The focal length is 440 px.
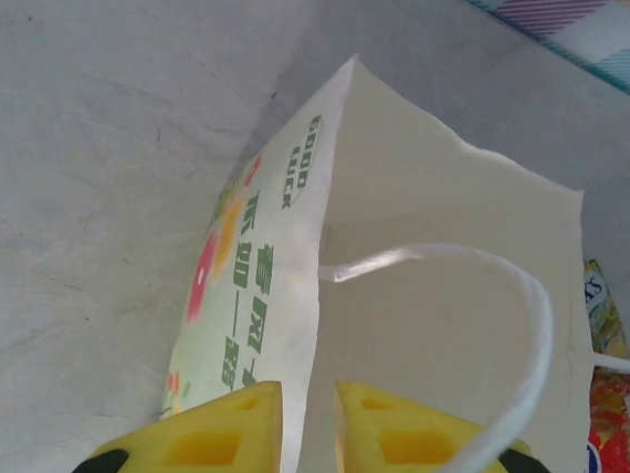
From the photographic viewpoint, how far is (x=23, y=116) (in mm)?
326

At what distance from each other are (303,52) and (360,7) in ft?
0.290

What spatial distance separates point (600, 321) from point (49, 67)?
2.042ft

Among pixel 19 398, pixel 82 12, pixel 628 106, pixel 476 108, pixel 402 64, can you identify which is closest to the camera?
pixel 19 398

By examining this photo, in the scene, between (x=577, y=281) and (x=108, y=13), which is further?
(x=108, y=13)

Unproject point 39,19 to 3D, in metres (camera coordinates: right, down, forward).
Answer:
(-0.216, -0.171, 0.334)

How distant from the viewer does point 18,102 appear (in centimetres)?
32.5

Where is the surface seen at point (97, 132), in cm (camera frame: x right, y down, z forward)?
(-17.6, -8.5, 34.7)

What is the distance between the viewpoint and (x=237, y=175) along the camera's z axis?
391mm

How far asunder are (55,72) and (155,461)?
369mm

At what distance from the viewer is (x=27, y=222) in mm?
324

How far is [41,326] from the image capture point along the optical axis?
0.324m

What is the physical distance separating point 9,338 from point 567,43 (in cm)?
69.7

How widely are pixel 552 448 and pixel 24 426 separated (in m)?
0.349

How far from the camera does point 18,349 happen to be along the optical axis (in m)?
0.317

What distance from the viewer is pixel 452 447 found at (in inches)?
2.61

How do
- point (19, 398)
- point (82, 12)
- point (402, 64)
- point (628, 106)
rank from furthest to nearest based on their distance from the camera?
point (628, 106) → point (402, 64) → point (82, 12) → point (19, 398)

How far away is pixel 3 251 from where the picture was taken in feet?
1.040

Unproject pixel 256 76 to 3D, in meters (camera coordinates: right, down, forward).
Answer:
(-0.054, -0.149, 0.403)

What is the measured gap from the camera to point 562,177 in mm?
560

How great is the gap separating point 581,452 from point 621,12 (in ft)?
1.766

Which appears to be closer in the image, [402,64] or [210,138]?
[210,138]

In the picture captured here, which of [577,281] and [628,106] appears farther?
[628,106]
